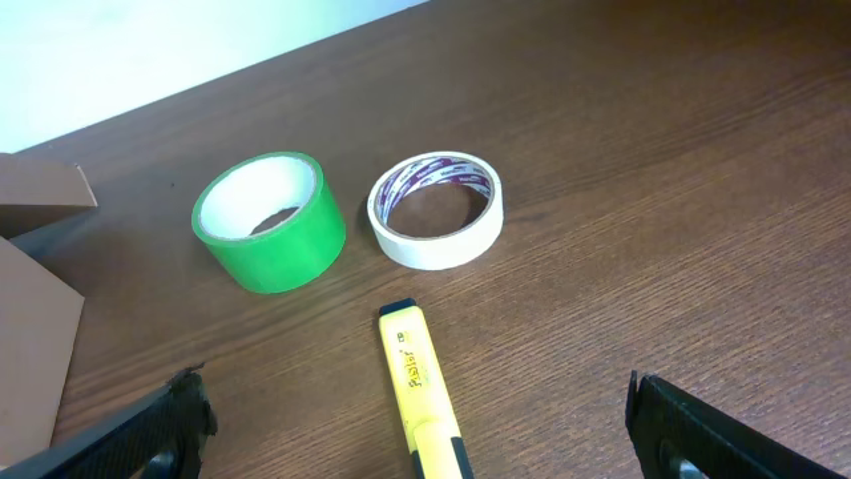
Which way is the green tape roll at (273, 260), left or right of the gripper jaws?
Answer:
left
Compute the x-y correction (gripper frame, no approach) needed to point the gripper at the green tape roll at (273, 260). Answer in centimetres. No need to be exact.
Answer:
left 9 centimetres; down 5 centimetres
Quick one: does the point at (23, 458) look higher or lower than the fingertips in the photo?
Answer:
lower
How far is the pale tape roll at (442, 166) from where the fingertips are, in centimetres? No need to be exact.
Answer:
roughly 24 centimetres
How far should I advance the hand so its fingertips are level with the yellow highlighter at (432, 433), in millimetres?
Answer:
roughly 70 millimetres
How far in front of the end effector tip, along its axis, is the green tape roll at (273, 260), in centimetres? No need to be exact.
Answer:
roughly 16 centimetres
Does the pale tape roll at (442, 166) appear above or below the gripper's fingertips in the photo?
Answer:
above
